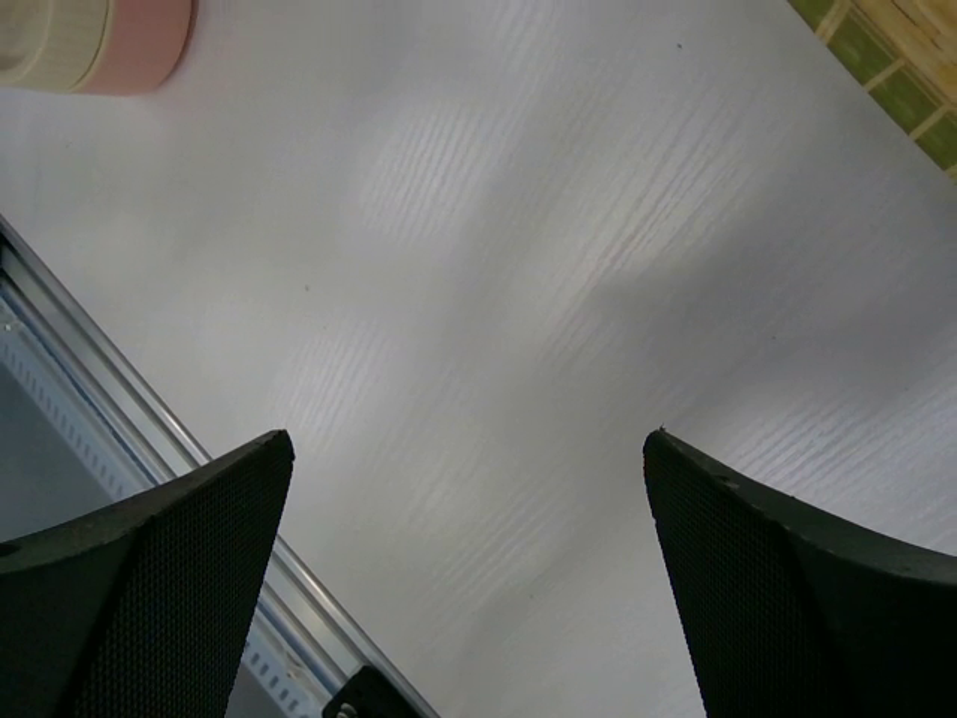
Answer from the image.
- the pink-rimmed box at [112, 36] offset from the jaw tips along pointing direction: 0.188 m
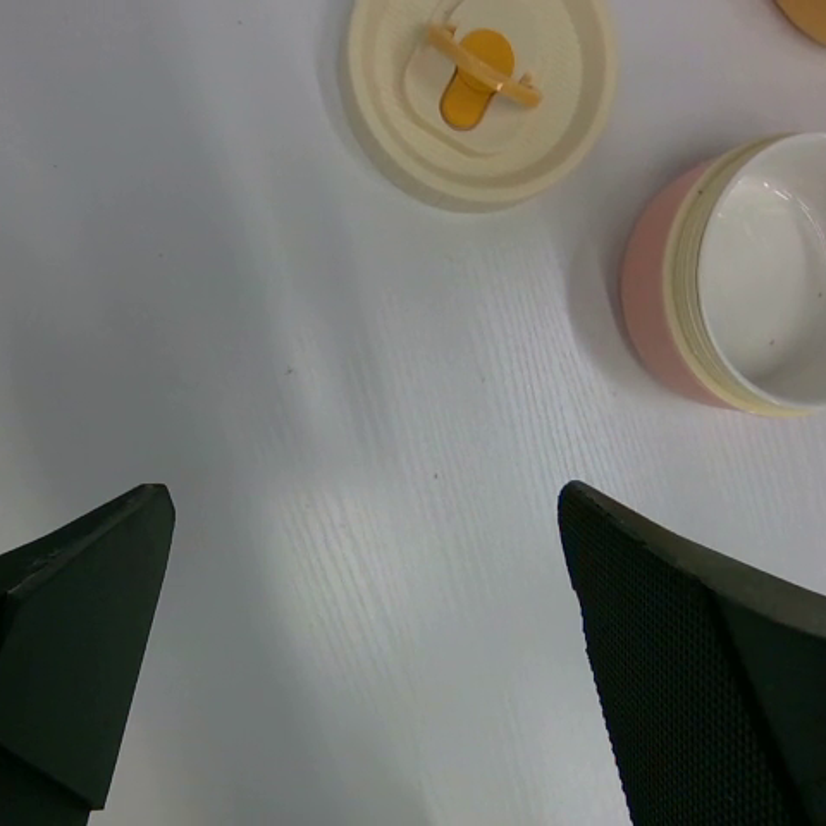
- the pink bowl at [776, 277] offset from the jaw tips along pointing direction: 0.163 m
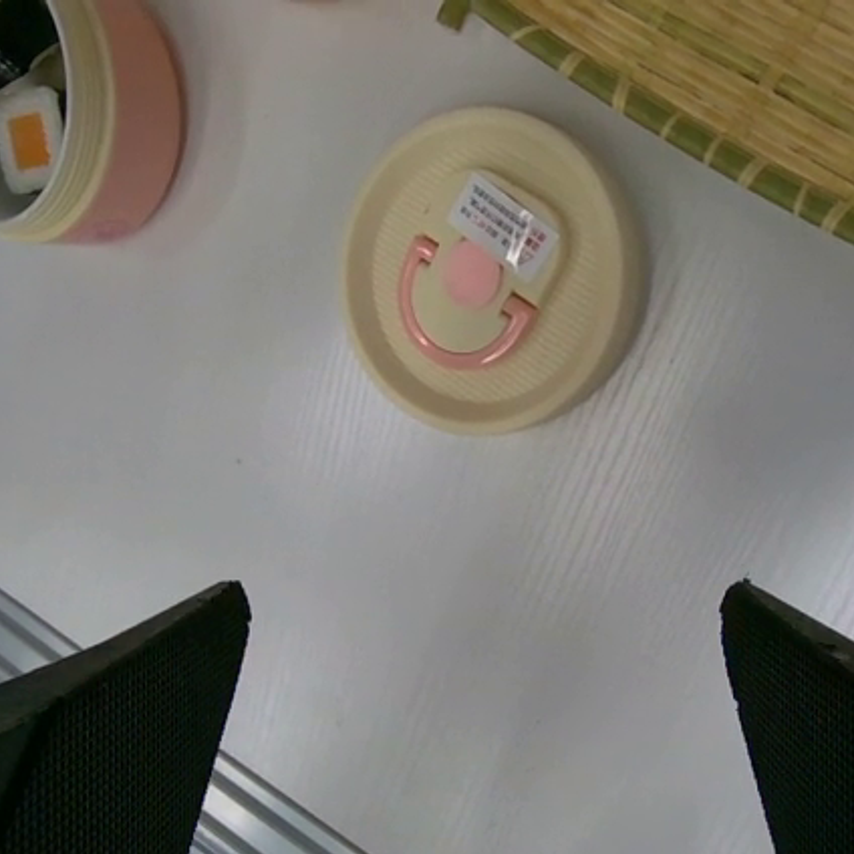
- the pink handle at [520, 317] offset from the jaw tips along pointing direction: 0.145 m
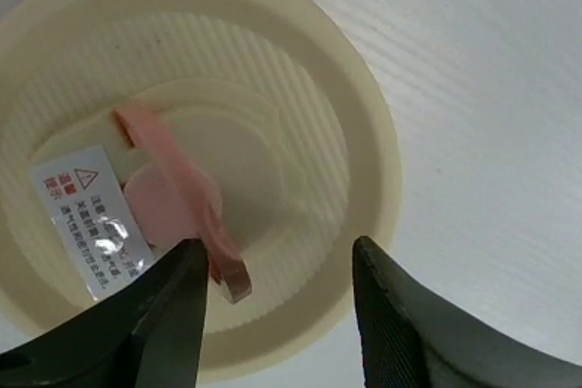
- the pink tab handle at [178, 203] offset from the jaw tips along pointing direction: 0.018 m
